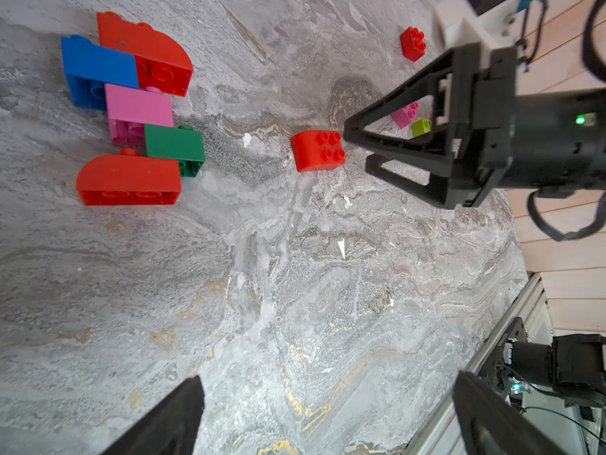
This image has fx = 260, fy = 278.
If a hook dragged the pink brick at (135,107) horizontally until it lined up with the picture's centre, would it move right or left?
Right.

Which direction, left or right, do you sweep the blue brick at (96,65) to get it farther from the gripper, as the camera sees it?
Left.

